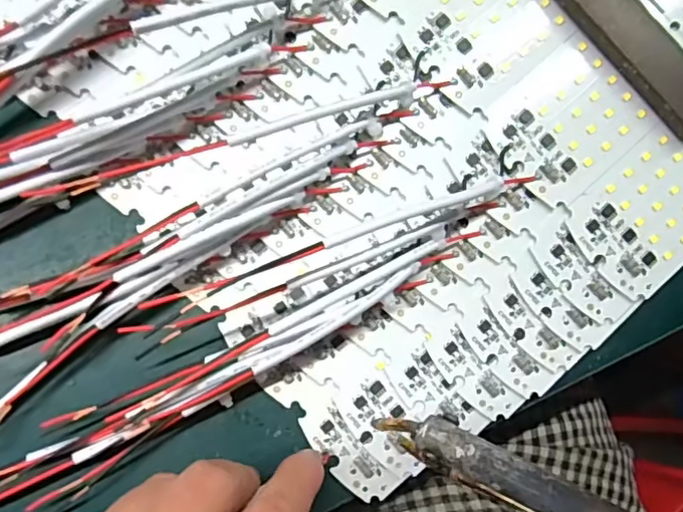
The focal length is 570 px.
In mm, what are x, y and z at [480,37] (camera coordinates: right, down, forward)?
(56, -86, 229)

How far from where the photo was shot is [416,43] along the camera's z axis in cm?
23.0

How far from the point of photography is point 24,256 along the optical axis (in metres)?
0.240

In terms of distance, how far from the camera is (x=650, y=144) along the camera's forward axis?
0.729ft

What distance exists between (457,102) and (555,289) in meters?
0.085

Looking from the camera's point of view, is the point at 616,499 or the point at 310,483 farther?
the point at 616,499

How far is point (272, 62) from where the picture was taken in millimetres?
237

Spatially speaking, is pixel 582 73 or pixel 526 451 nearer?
pixel 582 73

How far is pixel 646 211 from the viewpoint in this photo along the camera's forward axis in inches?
8.69

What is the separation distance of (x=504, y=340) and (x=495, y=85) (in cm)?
10.2

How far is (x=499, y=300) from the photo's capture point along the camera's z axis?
22.6cm

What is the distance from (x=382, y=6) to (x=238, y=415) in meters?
0.171

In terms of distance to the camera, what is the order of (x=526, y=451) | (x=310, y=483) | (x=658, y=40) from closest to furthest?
(x=310, y=483) < (x=658, y=40) < (x=526, y=451)

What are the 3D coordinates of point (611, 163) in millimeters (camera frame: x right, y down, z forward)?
(109, -37, 222)

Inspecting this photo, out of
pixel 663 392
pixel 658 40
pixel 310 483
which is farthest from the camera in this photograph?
pixel 663 392

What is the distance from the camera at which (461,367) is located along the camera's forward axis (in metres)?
0.227

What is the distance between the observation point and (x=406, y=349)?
0.230 metres

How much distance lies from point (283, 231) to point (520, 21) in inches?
4.98

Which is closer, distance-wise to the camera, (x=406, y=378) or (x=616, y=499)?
(x=406, y=378)

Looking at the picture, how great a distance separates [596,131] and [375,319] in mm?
117

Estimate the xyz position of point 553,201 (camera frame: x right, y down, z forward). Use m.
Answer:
(0.085, -0.022, 0.222)

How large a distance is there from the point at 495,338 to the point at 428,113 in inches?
3.73

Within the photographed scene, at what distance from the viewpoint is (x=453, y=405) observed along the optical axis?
0.744ft
